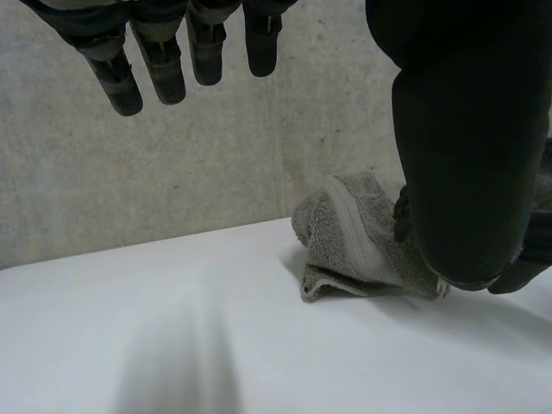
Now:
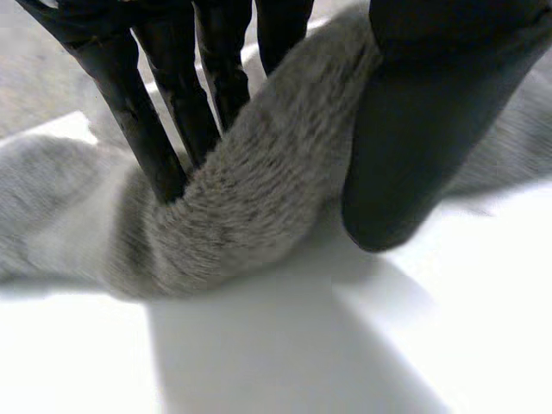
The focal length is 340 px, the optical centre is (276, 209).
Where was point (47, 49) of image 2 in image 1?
[183, 182]
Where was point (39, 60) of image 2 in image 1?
[173, 189]
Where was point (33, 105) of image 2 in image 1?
[153, 224]
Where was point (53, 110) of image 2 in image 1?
[167, 231]
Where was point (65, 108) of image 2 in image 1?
[179, 230]
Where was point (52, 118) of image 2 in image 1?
[164, 237]
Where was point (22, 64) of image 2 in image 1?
[159, 190]
